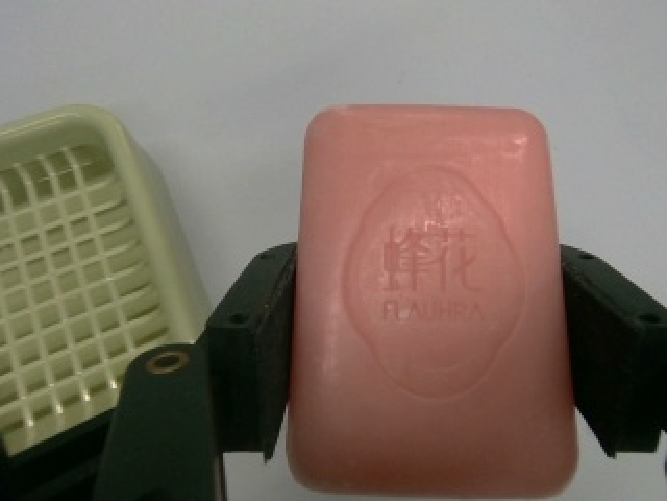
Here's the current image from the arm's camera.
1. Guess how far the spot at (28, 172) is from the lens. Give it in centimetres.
18.4
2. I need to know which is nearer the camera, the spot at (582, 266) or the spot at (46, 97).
spot at (582, 266)
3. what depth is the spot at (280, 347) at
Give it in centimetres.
8.0
